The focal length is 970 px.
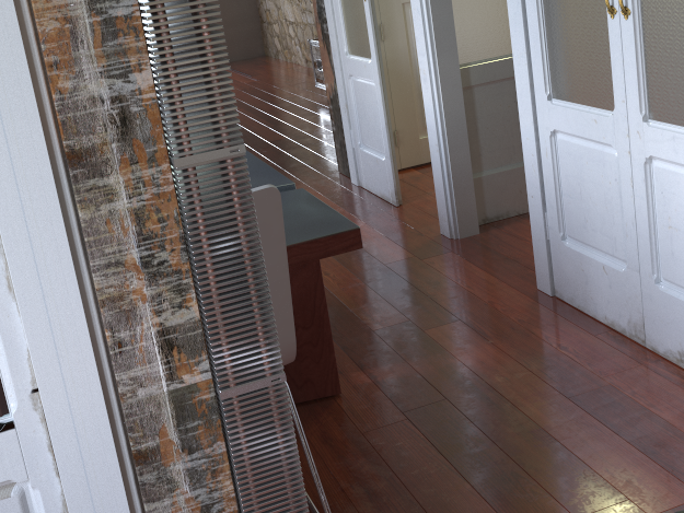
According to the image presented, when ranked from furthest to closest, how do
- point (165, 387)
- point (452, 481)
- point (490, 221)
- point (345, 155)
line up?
point (345, 155) → point (490, 221) → point (452, 481) → point (165, 387)

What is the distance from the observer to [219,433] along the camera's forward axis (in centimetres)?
165

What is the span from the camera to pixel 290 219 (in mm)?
2596

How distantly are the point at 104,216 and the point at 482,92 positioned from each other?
297cm

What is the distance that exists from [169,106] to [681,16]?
1594 mm

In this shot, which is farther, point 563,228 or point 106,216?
point 563,228

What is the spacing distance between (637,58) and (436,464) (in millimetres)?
1242

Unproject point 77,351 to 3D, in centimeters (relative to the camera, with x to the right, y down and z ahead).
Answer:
(-42, 15, 154)

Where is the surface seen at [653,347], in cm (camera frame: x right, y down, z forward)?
(95, 27, 300)

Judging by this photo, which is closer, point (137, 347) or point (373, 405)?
point (137, 347)

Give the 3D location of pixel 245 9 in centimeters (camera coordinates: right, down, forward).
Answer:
(-113, -289, 1111)

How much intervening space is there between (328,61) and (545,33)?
2.31m

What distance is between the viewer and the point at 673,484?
2.39 metres

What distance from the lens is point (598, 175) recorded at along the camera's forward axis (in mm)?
3053

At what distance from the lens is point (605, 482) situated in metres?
2.43

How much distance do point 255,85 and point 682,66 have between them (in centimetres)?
698

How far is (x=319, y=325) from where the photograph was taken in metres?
2.96

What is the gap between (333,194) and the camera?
520 cm

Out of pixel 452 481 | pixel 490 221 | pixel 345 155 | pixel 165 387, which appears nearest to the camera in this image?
pixel 165 387

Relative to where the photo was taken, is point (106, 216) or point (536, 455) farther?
point (536, 455)

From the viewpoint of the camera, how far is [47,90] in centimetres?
143

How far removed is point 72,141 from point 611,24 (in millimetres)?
1833

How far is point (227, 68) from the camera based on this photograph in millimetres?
1463
